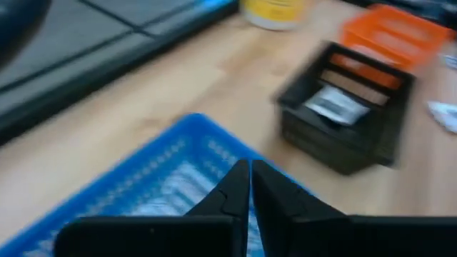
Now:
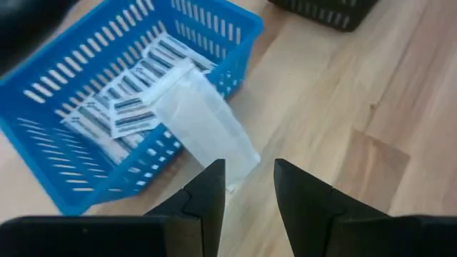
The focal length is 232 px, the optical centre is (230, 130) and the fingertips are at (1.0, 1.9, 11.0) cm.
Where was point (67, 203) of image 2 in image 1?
out of view
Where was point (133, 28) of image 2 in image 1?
[162, 164]
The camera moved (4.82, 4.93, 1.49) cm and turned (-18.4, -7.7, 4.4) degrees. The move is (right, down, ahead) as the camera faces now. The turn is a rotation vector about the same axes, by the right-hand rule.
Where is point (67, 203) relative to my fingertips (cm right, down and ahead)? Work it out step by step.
Same point in image 1: out of view, so can't triangulate
Depth by eye ≈ 11.3 cm
Right of the camera = (x - centre x) * depth / focal length = (67 - 230) * 11.3 / 232 = -7.9 cm
Down from the camera = (y - centre y) * depth / focal length = (203 - 130) * 11.3 / 232 = 3.6 cm
From the fingertips = (right, down, depth) - fingertips = (-7.9, 3.6, 11.3) - (1.0, 1.9, 11.0) = (-8.9, 1.7, 0.3) cm
If I closed now, would that point be between the fingertips? no
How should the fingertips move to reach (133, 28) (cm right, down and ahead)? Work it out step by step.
Same point in image 1: (162, 164)
Lens distortion: small
Corrected for the turn = (162, 164) rotated by (18.4, 7.7, -4.4) degrees = (195, 93)
Parallax in y = 93 - 28 = 65 px
Pixels from centre = 93 - 130 = -37 px
Depth = (focal length * move down - pixels from centre * move ahead) / parallax = (232 * 4.93 - (-37) * 1.49) / 65 = (1143.76 - (-55.13)) / 65 = 1198.89 / 65 = 18.4 cm
Right of the camera ≈ -7.8 cm
Down from the camera ≈ -8.3 cm
From the fingertips = (right, down, depth) - fingertips = (-7.8, -8.3, 18.4) - (1.0, 1.9, 11.0) = (-8.8, -10.2, 7.4) cm
If I closed now, would that point be between the fingertips? no
